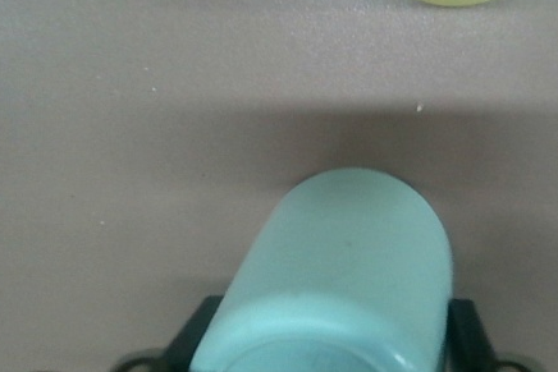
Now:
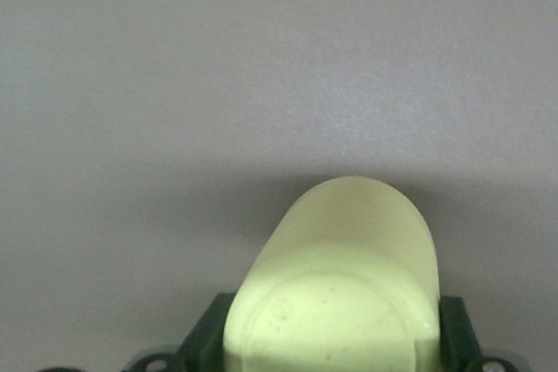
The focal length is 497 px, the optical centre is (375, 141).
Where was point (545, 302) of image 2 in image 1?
out of view
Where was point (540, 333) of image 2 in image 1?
out of view
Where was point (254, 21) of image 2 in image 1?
out of view
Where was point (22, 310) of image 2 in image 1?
out of view
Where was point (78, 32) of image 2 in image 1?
out of view
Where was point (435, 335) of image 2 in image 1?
moved
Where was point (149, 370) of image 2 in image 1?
on the gripper
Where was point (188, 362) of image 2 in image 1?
on the gripper
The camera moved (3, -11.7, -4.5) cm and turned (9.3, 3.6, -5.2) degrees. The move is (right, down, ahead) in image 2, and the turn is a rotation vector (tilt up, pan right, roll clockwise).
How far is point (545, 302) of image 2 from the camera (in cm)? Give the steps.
Match in image 1: out of view, so can't triangulate
Depth ~ 21.9 cm
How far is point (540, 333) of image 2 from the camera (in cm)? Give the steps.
Match in image 1: out of view, so can't triangulate
Depth ~ 21.8 cm
